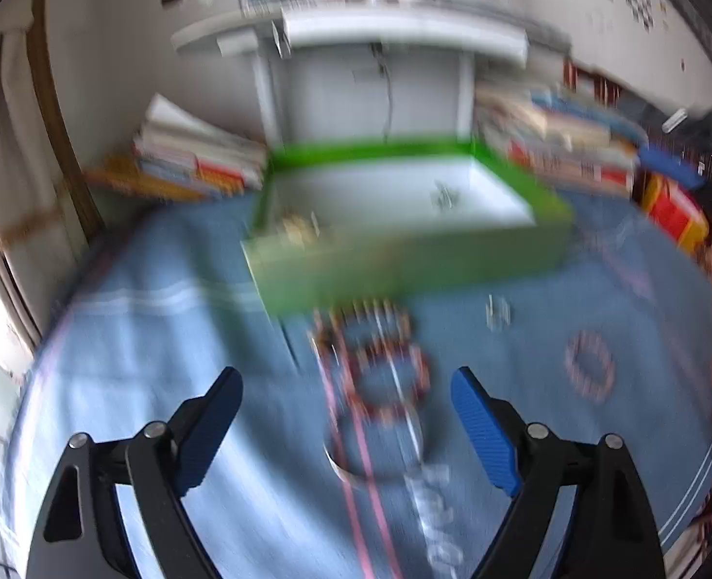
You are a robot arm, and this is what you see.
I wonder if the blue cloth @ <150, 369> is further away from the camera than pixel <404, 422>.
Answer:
yes
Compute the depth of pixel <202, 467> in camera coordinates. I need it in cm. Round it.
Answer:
7
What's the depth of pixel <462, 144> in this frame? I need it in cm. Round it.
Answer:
35
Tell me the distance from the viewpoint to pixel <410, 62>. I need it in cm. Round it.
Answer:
43
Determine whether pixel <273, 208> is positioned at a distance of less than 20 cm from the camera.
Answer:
no
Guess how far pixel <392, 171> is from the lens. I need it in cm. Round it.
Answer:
36
